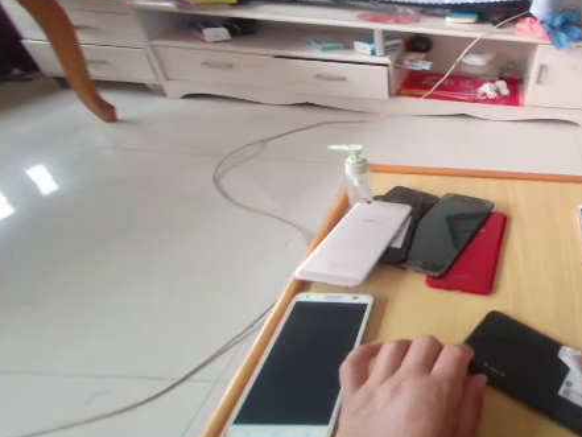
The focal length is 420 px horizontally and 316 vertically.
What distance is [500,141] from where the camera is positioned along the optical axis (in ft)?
5.810

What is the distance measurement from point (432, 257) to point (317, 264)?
12.3 cm

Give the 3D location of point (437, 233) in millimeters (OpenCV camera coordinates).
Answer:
(166, 35, 530)

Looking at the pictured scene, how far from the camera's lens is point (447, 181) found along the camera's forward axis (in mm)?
625

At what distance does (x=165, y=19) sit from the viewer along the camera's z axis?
1.953 m

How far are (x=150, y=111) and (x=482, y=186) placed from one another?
6.916ft

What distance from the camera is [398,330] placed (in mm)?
456

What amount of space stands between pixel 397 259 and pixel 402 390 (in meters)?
0.196

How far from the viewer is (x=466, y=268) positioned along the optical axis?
484 millimetres

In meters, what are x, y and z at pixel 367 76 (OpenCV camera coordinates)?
(0.241, -0.732, 1.669)

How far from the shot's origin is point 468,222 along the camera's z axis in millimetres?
530

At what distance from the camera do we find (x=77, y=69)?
1.935m

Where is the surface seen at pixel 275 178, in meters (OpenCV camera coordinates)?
(-0.068, -0.223, 2.037)

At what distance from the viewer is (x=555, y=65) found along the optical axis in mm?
1286

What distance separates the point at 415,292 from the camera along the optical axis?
489 millimetres
